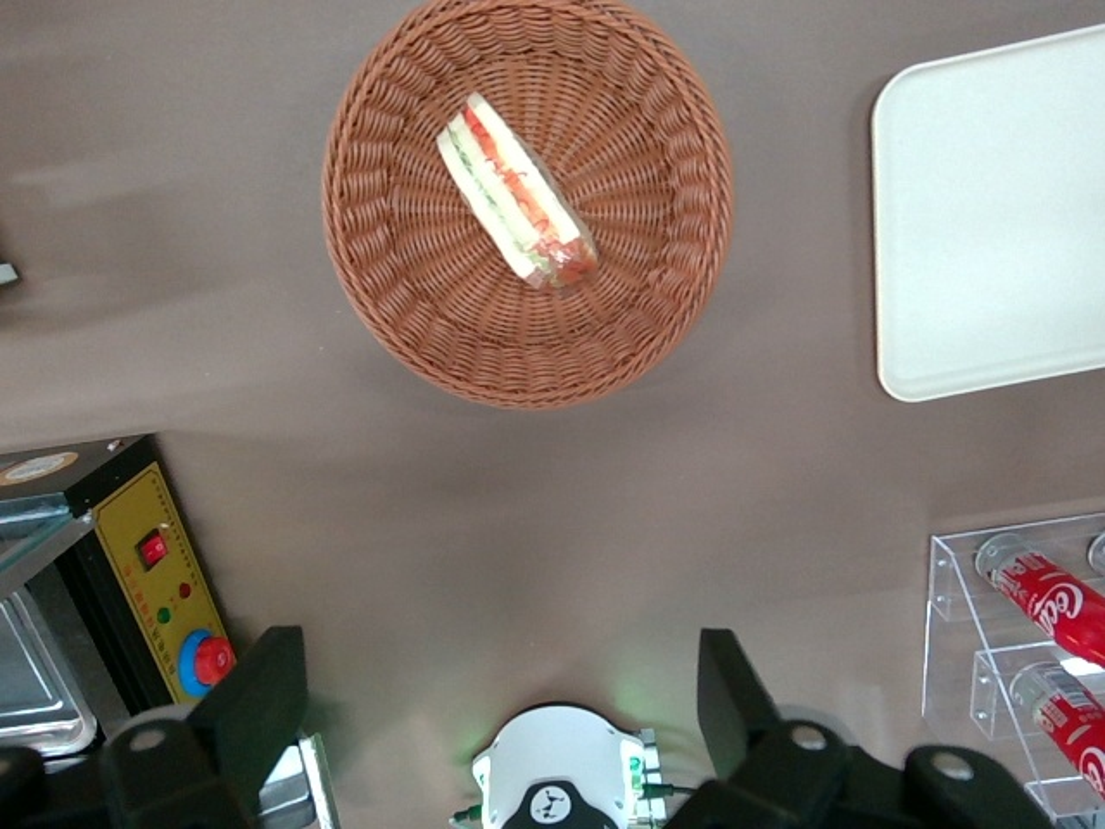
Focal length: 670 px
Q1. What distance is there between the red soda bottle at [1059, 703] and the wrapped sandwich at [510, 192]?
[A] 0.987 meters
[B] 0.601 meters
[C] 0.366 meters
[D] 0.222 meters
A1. [B] 0.601 meters

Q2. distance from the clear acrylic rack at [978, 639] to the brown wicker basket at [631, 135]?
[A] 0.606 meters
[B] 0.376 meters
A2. [A] 0.606 meters

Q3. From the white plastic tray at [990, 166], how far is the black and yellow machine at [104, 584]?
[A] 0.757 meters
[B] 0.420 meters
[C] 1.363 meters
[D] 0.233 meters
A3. [A] 0.757 meters

